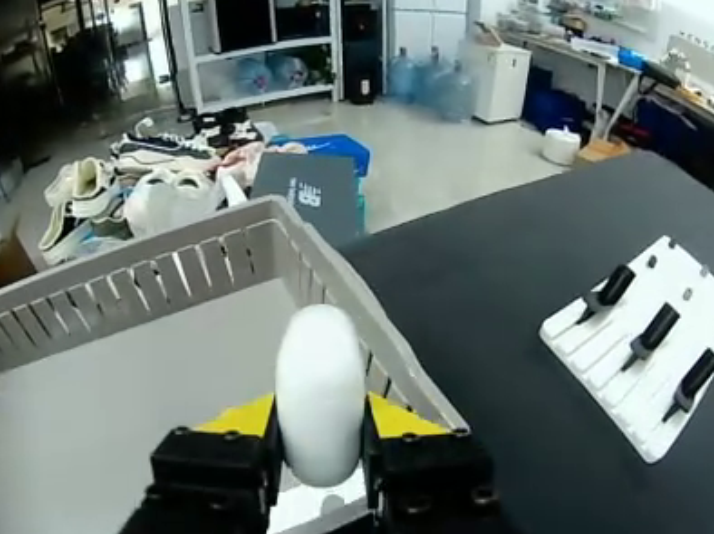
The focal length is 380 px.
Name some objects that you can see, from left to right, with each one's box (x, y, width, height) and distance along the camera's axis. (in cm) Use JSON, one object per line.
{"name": "white sneaker", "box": [38, 203, 53, 63], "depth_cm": 75.8}
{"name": "clear blue water bottle", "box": [386, 47, 31, 56], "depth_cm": 289.9}
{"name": "white cabinet", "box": [390, 9, 45, 51], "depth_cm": 280.6}
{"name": "white cabinet", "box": [429, 13, 37, 49], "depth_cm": 290.5}
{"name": "clear blue water bottle", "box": [437, 62, 38, 61], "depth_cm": 248.7}
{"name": "white cabinet", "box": [464, 43, 67, 80], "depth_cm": 233.7}
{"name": "black handle tool", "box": [576, 264, 60, 60], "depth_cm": 26.9}

